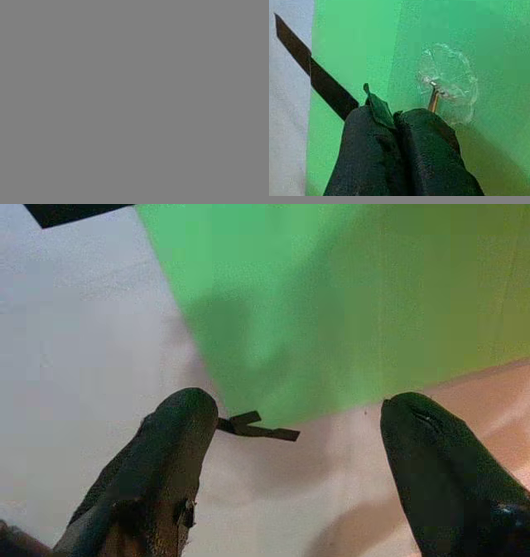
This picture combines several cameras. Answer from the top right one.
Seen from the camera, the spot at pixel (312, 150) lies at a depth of 8.6 inches.
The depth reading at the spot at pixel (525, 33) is 3.3 inches.
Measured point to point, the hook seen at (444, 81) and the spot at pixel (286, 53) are 6.2 inches apart.
